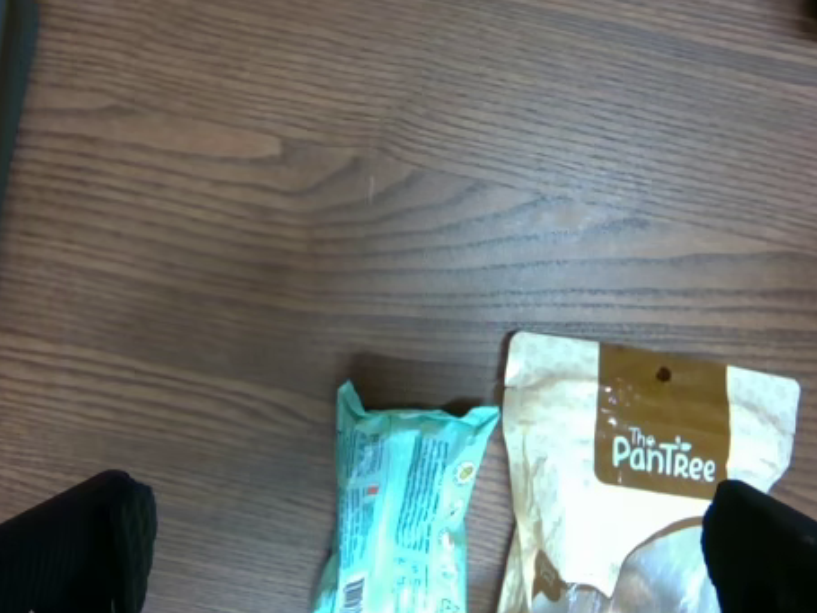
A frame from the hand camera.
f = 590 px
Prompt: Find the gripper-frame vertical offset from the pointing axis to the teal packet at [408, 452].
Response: 10.8 centimeters down

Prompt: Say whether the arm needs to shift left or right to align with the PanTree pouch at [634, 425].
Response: right

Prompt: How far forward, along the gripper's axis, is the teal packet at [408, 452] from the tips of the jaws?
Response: 13.8 centimeters

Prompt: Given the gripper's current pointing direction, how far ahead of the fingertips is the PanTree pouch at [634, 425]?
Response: 15.0 centimeters

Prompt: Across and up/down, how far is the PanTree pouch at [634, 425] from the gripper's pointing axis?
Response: 10.0 centimeters right, 10.1 centimeters down

